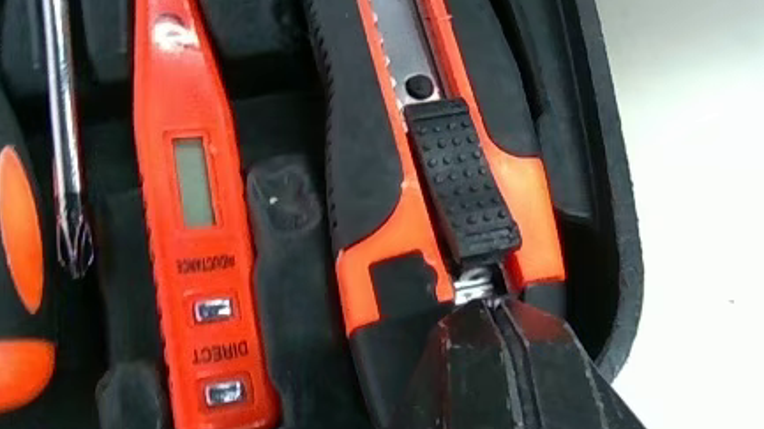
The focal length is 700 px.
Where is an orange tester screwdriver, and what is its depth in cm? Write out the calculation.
Pixel: (223, 396)
Edges: (138, 160), (236, 144)
Apparent span = √((236 − 138)² + (160 − 144)²) = 99 px
Actual span ≈ 1.6 cm
Distance = focal length × actual span ÷ apparent span = 700 × 1.6 ÷ 99 = 11.3 cm
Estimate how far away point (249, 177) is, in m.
0.124
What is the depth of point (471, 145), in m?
0.115
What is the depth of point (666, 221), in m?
0.144
